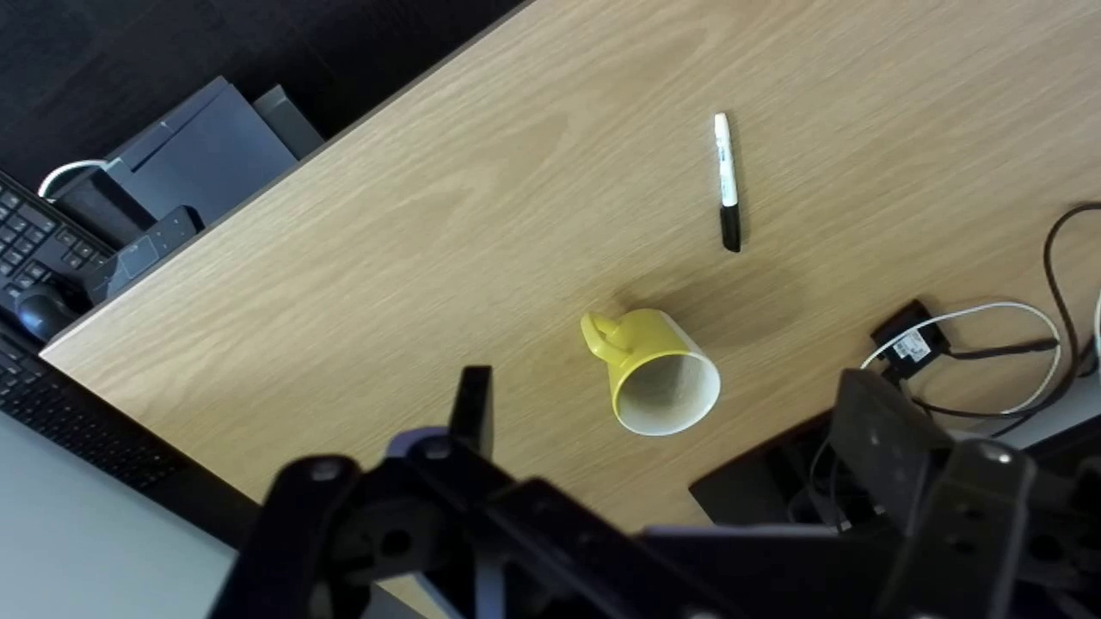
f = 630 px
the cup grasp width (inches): 3.3
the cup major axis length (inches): 4.8
